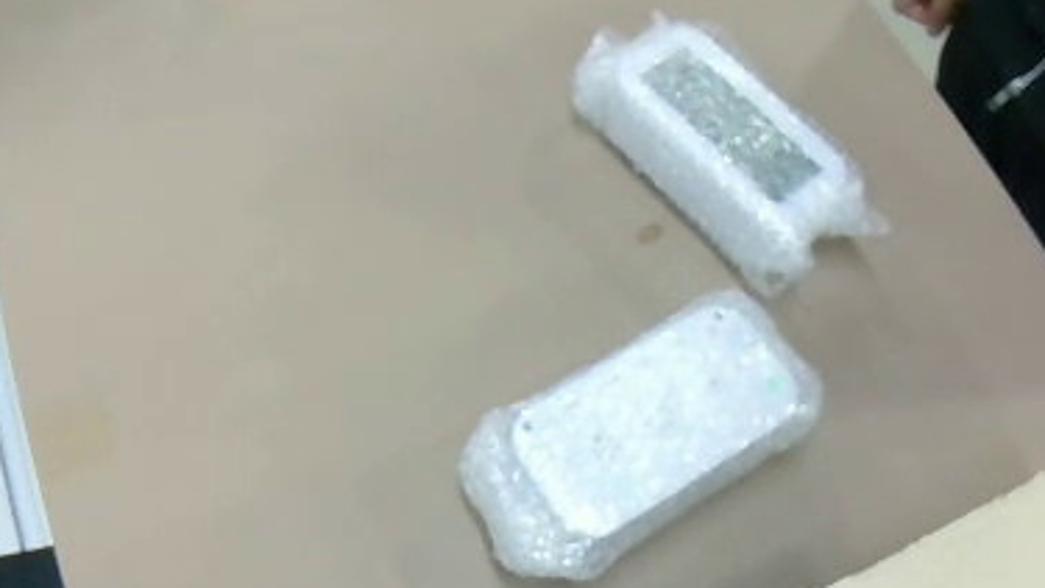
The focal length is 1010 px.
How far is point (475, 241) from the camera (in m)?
0.546
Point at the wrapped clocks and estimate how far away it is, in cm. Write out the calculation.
Location: (645, 436)
Edges: (482, 527), (800, 359)
Size in pixels = sqrt((800 - 482)^2 + (527 - 359)^2) = 360 px
Real size: about 17.3 cm
Depth = focal length * real size / size in pixels = 1010 * 17.3 / 360 = 48.5 cm
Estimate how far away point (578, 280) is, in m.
0.543
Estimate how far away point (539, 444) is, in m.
0.452
